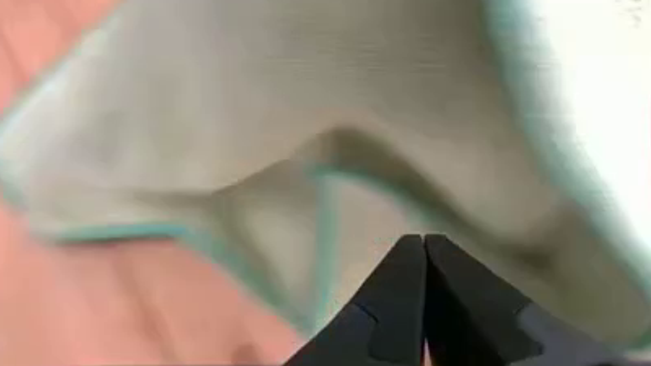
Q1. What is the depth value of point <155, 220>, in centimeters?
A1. 27.6cm

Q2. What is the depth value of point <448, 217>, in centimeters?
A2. 22.5cm

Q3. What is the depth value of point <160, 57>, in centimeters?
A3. 29.5cm

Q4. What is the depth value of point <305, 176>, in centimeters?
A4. 25.8cm

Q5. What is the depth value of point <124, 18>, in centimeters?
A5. 31.0cm

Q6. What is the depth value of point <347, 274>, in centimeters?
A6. 23.9cm

